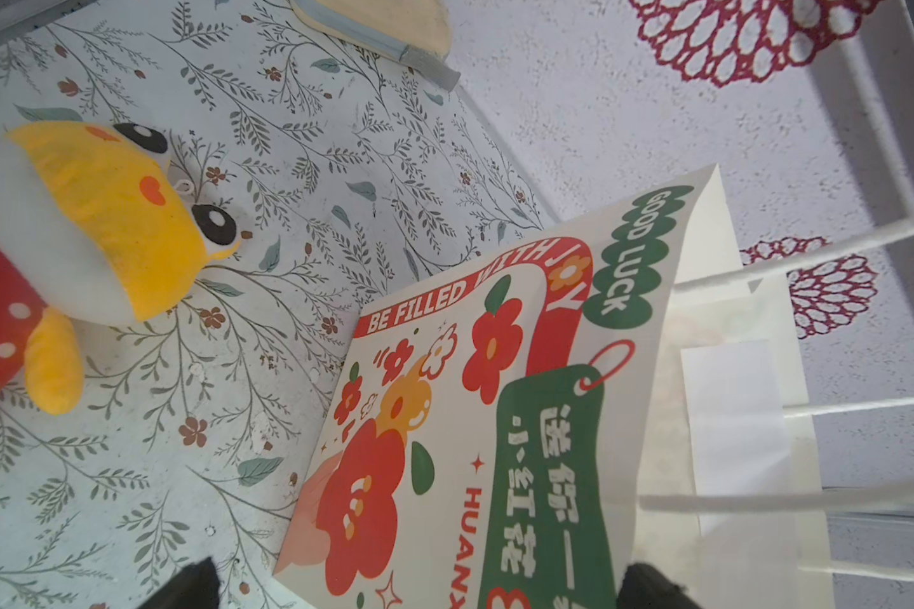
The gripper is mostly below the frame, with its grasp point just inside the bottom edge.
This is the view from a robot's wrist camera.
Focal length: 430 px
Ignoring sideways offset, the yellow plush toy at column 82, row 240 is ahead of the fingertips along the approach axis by 14.7 centimeters.
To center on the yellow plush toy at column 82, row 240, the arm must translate left.
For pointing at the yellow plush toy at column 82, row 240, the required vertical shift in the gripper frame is up.
